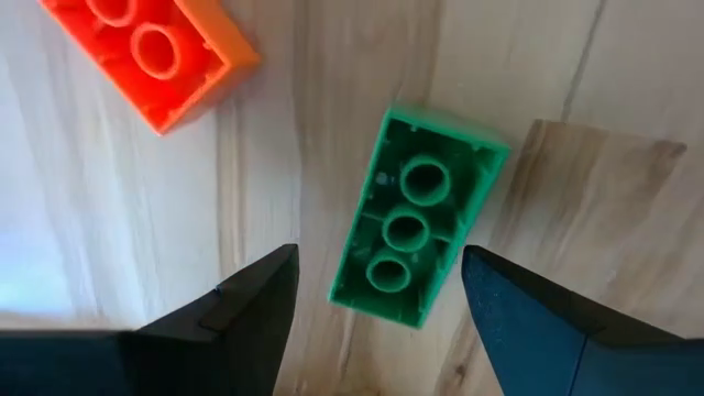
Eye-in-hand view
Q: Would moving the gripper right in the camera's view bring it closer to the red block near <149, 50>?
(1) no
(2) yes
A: 1
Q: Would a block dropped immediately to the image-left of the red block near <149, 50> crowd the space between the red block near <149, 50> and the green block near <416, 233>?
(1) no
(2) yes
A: 1
